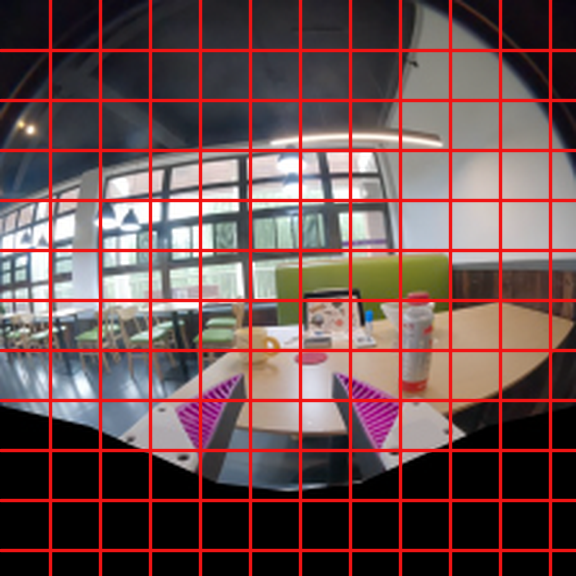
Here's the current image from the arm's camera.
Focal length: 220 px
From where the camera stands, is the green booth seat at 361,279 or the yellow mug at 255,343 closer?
I'd say the yellow mug.
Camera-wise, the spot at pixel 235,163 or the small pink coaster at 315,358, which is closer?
Looks like the small pink coaster at 315,358.
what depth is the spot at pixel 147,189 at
Somewhere near 308 centimetres.
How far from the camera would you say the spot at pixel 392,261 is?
Maybe 143 centimetres.
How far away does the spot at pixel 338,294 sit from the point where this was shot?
94 centimetres.
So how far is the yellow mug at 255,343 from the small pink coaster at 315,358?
roughly 16 centimetres
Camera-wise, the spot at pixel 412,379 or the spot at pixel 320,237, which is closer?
The spot at pixel 412,379 is closest.
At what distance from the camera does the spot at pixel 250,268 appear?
344 centimetres, roughly.
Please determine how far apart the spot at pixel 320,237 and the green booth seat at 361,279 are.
About 209 centimetres, straight-line.
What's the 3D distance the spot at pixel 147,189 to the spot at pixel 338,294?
That's roughly 386 centimetres.
